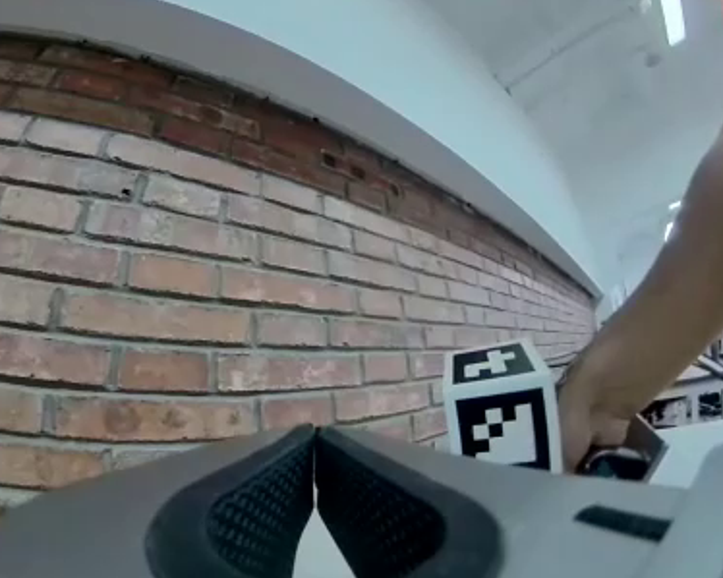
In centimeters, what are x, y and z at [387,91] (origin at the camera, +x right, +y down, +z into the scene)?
(6.5, -41.0, 54.6)

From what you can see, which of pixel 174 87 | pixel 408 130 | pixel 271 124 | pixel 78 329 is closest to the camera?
pixel 78 329

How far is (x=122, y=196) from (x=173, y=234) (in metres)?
0.088

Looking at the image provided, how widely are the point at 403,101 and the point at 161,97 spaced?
1.573 ft

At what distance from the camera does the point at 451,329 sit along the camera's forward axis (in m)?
0.712

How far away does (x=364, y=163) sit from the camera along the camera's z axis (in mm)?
656

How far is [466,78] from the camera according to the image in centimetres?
114.8

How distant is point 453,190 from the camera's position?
83.5 cm

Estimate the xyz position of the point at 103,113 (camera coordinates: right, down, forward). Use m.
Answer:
(-0.373, -0.267, 0.290)

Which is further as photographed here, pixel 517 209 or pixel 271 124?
pixel 517 209

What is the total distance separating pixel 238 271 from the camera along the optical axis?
38.5 cm

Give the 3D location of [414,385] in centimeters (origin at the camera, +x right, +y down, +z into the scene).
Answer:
(10.8, 19.2, 57.1)

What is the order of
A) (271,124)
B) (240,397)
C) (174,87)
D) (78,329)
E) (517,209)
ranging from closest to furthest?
(78,329) → (240,397) → (174,87) → (271,124) → (517,209)

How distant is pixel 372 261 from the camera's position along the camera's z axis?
58.1 cm

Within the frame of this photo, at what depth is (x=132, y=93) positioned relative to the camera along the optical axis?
12.78 inches

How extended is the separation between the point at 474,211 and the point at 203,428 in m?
1.007

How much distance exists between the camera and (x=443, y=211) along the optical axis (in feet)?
2.795

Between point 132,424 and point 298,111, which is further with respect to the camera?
point 298,111

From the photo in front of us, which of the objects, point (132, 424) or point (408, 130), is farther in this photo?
point (408, 130)

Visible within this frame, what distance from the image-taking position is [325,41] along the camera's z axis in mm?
462

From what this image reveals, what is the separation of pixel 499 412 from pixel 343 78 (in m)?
0.539

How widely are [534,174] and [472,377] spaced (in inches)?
62.91

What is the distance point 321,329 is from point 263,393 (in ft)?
0.450
